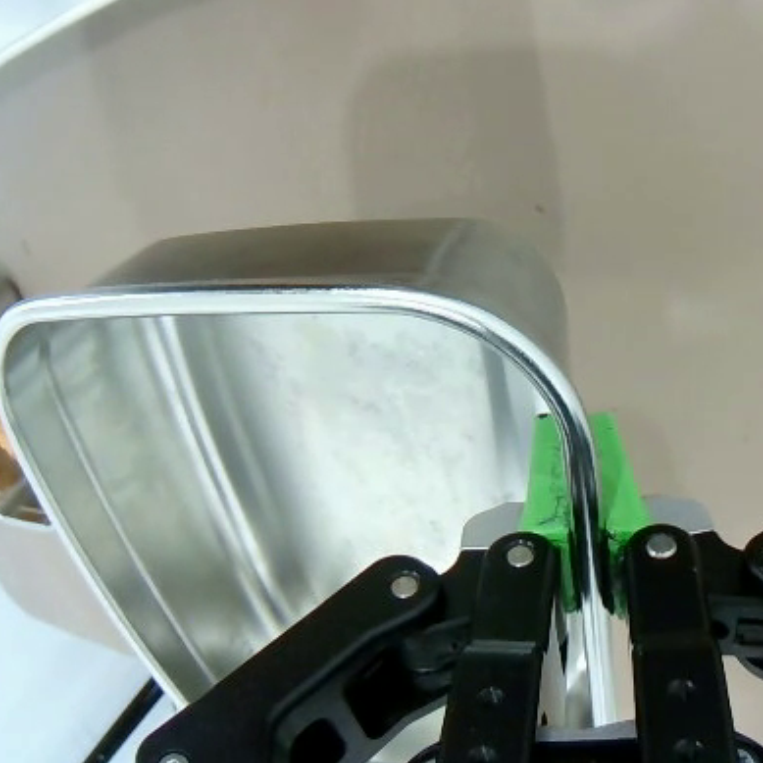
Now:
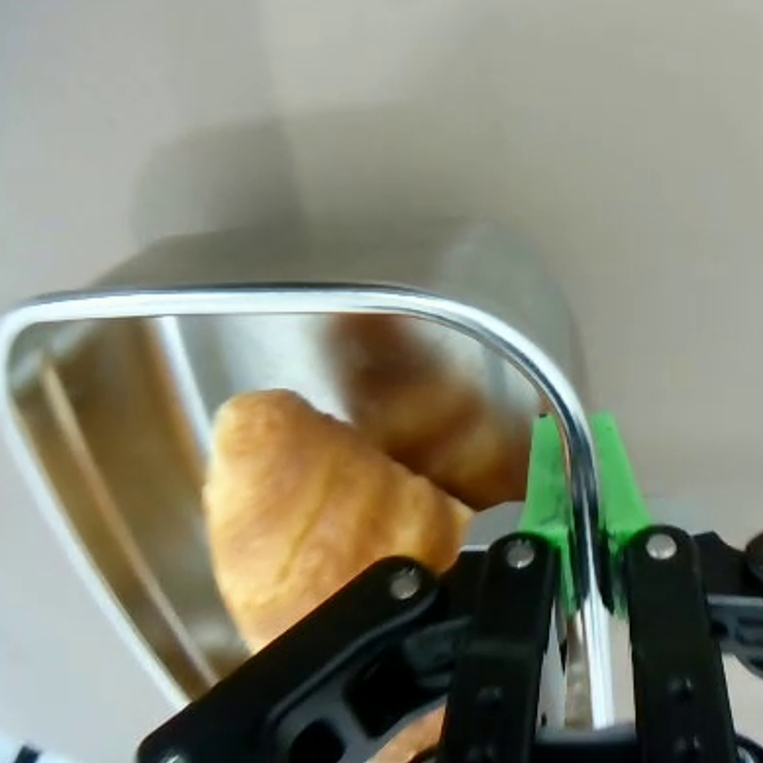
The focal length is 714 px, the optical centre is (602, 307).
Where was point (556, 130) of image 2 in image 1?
[657, 42]
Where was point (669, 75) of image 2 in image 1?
[722, 9]
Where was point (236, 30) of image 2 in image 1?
out of view
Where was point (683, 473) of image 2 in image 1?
[746, 286]
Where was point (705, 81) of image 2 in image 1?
[742, 11]
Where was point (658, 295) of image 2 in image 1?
[722, 147]
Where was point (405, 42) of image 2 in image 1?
out of view
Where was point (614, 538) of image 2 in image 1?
on the gripper
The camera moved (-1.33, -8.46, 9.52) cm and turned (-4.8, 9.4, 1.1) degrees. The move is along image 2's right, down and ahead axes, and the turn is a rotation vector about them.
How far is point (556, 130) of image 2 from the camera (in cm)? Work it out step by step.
In image 1: (657, 42)
Lens distortion: too large to triangulate
Depth by eye ≈ 16.0 cm
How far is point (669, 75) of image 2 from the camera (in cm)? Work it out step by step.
In image 1: (722, 9)
Lens distortion: too large to triangulate
Depth by eye ≈ 15.4 cm
